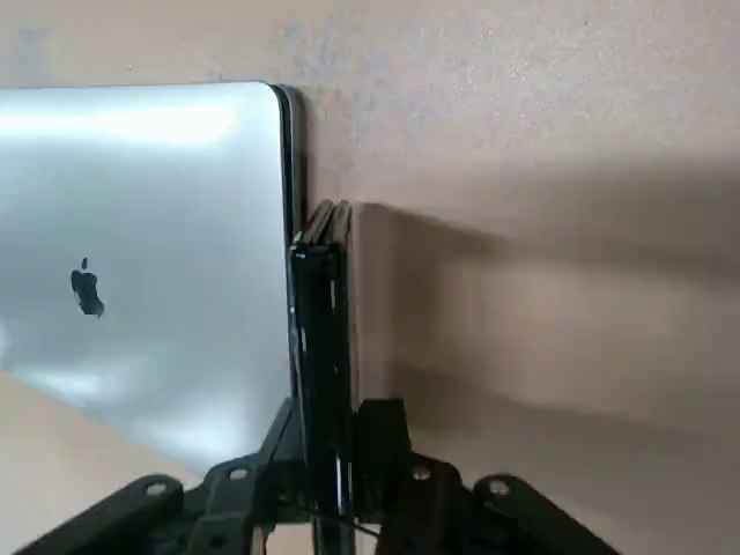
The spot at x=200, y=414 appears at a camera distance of 243 mm.
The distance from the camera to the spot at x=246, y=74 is 180 mm.
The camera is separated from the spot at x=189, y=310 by 222 mm.
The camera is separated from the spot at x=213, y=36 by 183 mm.
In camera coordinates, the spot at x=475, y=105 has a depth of 142 mm.
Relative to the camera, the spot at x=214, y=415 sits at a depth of 237 mm.
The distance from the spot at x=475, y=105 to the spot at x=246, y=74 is 96 mm.
